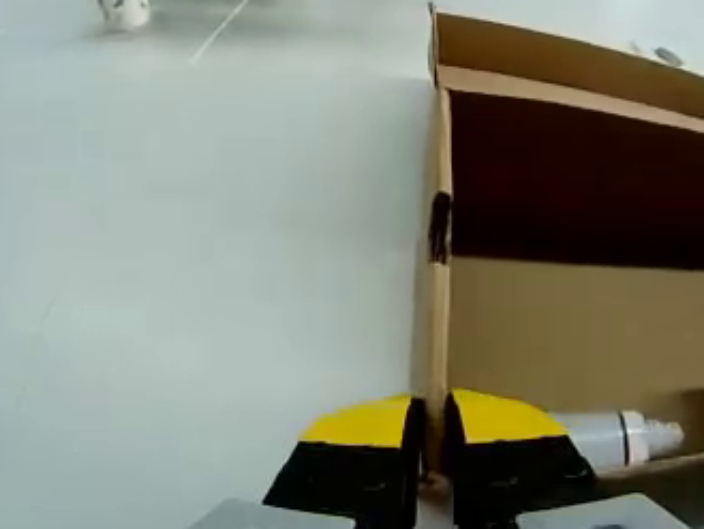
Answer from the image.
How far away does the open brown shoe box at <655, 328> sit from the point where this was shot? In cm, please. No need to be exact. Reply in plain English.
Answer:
The range from the camera to the open brown shoe box at <655, 328> is 20 cm.
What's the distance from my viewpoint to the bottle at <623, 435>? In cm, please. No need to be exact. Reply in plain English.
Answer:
Measured from the camera, the bottle at <623, 435> is 15 cm away.
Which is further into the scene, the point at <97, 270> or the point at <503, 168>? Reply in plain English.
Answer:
Ranking the point at <97, 270> and the point at <503, 168> by depth, the farther comes out as the point at <97, 270>.
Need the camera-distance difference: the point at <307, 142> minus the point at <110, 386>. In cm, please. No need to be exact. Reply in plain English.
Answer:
The range offset of the point at <307, 142> beyond the point at <110, 386> is 9 cm.
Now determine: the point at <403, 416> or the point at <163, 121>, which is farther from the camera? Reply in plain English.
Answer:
In terms of distance to the camera, between the point at <403, 416> and the point at <163, 121> the larger belongs to the point at <163, 121>.
